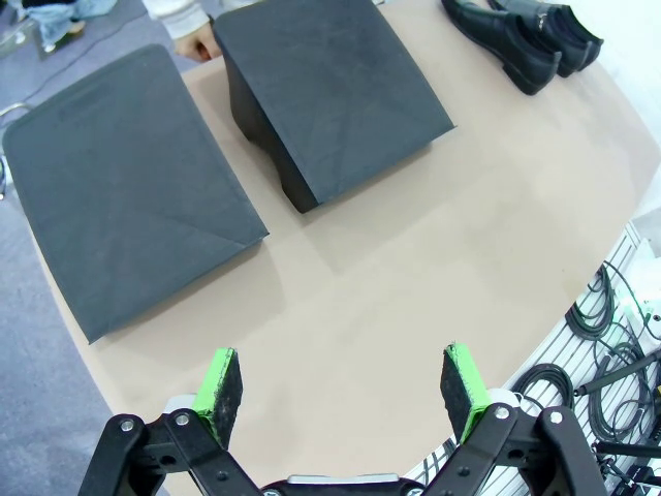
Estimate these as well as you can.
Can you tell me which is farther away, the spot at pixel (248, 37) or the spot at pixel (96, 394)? the spot at pixel (96, 394)
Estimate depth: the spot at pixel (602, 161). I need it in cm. 57.7 cm
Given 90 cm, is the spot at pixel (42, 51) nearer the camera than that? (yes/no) no
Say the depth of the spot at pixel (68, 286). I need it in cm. 29.8 cm
